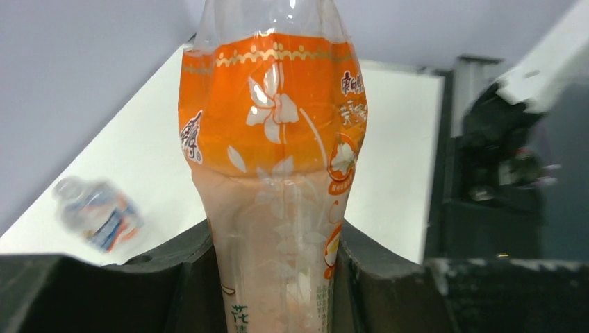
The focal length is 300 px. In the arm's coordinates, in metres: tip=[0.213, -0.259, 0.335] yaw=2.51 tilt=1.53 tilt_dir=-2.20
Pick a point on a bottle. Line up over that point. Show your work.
Bottle: at (96, 211)
Going straight down, the gripper lands at: (308, 325)
Gap right in the picture ≈ -0.247 m
Gap up in the picture ≈ 0.098 m
Picture right, in the arm's axes = (cos(yaw), sin(yaw)) = (cos(2.51), sin(2.51)) = (-0.807, 0.590)
Picture up, in the arm's axes = (-sin(yaw), cos(yaw)) = (-0.590, -0.807)
Move = gap right * picture right + gap up * picture up = -0.247 * (-0.807, 0.590) + 0.098 * (-0.590, -0.807) = (0.142, -0.225) m
New position = tip + move = (0.213, -0.259) + (0.142, -0.225) = (0.355, -0.484) m
Distance to move = sqrt(0.142^2 + (-0.225)^2) = 0.266 m
Already lined up (within 0.02 m)? 0.266 >= 0.02, so no
